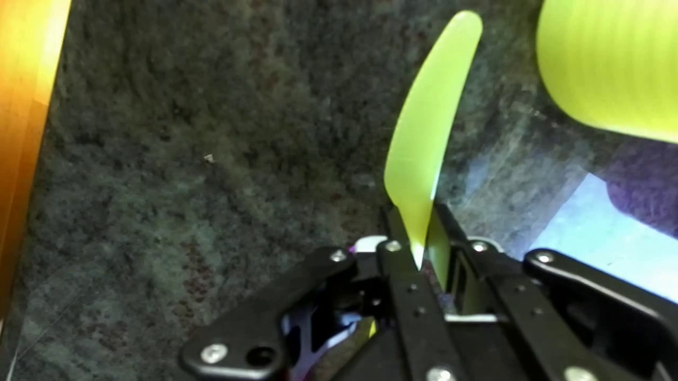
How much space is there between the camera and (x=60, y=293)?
0.19 metres

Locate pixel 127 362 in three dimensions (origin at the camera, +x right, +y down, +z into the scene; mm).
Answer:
(-112, 89, 203)

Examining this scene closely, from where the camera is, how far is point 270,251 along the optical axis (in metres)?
0.18

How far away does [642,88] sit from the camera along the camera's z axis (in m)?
0.11

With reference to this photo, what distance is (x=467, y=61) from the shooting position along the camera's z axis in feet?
0.47

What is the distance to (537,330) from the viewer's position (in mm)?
83

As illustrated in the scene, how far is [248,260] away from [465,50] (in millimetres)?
127

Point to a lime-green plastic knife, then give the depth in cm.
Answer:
[435, 106], 14.9 cm

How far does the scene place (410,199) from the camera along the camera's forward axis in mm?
164

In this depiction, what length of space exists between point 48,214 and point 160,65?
86 millimetres

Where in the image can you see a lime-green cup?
(614, 63)

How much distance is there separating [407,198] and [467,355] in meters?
0.09

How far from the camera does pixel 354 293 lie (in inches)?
4.75

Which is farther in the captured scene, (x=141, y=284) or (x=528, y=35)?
(x=141, y=284)

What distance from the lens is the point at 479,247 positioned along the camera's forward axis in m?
0.13

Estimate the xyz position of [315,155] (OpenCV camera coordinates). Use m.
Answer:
(-0.011, -0.015, 0.160)

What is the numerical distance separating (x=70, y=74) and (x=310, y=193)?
0.335 ft

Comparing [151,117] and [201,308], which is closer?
[151,117]

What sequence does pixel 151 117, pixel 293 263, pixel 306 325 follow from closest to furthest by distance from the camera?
pixel 306 325, pixel 151 117, pixel 293 263
